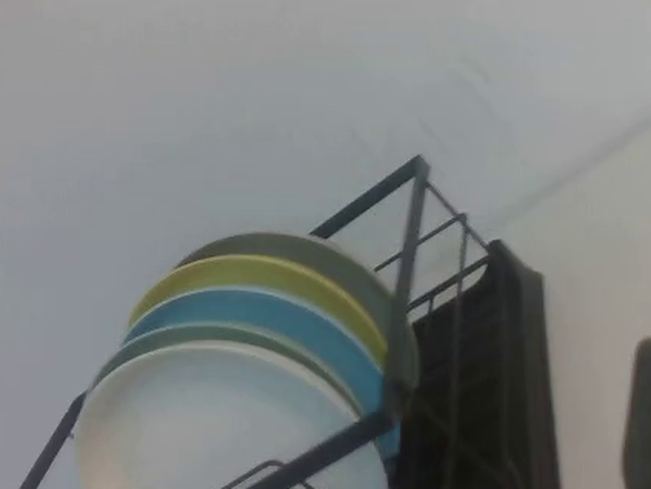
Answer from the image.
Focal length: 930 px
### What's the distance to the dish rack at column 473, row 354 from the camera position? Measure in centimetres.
57.0 cm

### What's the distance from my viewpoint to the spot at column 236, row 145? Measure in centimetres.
66.7 cm

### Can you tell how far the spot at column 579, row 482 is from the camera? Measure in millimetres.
488 mm

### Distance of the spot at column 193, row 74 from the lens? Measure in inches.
25.2 in

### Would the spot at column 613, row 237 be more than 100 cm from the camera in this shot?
Nope

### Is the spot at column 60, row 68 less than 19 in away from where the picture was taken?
Nope

